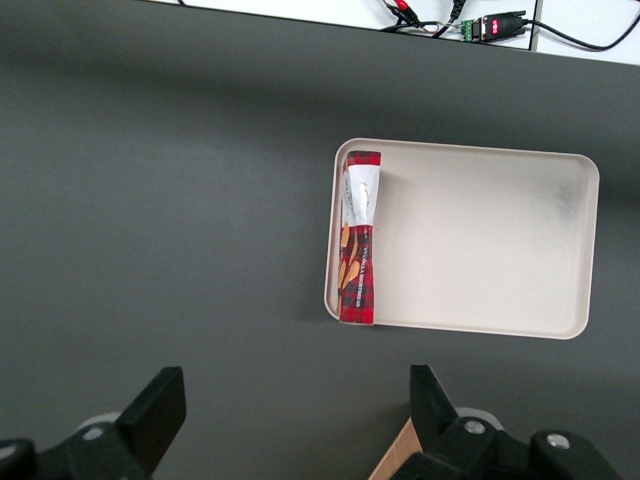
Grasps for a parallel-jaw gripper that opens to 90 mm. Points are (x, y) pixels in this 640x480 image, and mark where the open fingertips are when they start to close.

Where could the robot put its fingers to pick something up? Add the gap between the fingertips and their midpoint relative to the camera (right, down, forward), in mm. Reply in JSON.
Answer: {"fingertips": [[341, 236], [378, 237]], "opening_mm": 48, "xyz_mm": [46, -10, 490]}

